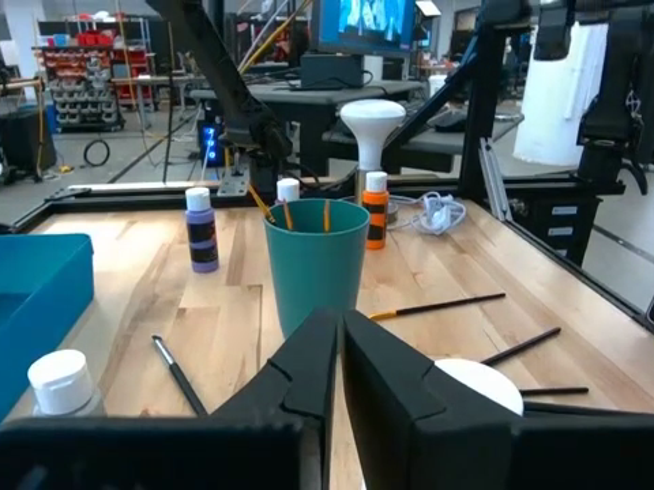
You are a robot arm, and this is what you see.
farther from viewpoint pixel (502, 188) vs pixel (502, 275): Pixel (502, 188).
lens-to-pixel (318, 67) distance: 1180 mm.
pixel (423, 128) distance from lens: 771 mm.
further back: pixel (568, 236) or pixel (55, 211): Pixel (568, 236).
